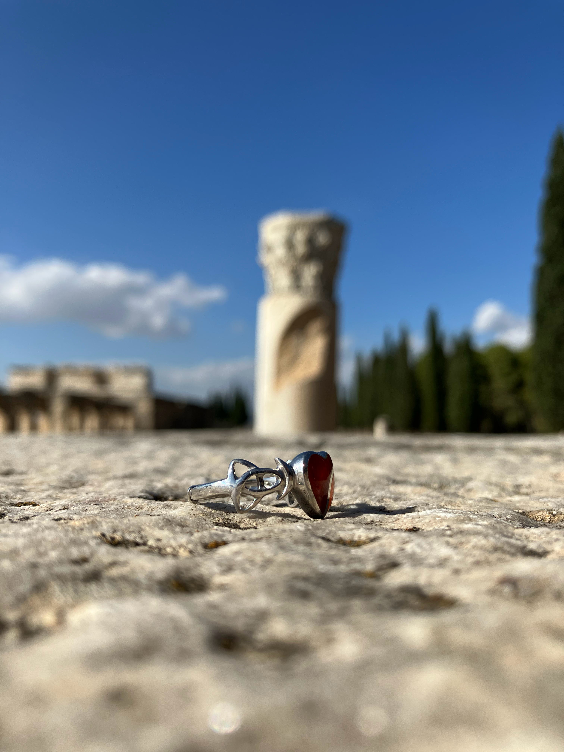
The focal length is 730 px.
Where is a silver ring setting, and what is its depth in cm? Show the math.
Location: (277, 481)
Endpoints: (189, 490), (333, 480)
Span in pixels = √((333 − 189)² + (490 − 480)²) = 144 px
Real span ≈ 2.5 cm
Distance from the camera = focal length × real span ÷ span in pixels = 730 × 2.5 ÷ 144 = 12.7 cm
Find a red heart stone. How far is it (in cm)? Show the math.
Location: (321, 480)
Endpoints: (318, 454), (324, 516)
Span in pixels = √((324 − 318)² + (516 − 454)²) = 62 px
Real span ≈ 1.1 cm
Distance from the camera = focal length × real span ÷ span in pixels = 730 × 1.1 ÷ 62 = 13.0 cm
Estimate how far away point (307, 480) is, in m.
0.125
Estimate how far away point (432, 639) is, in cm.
7.9
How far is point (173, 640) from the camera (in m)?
0.079
